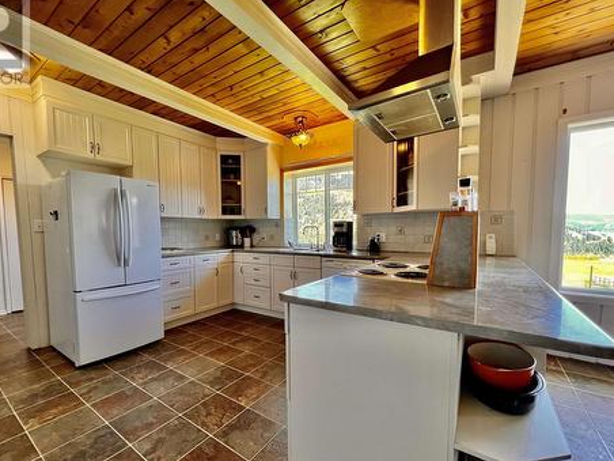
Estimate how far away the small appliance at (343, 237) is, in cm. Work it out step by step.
Opposite edges: (342, 220), (342, 250)
Actual size ≈ 38.8 cm
Apparent size = 250 - 220 = 30 px
Focal length ≈ 280 px
Depth = focal length · actual size / apparent size = 280 · 38.8 / 30 = 362.1 cm
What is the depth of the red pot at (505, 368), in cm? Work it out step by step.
Opposite edges: (467, 357), (535, 370)
Actual size ≈ 28.6 cm
Apparent size = √((535 - 467)² + (370 - 357)²) = 69 px
Depth = focal length · actual size / apparent size = 280 · 28.6 / 69 = 116.1 cm
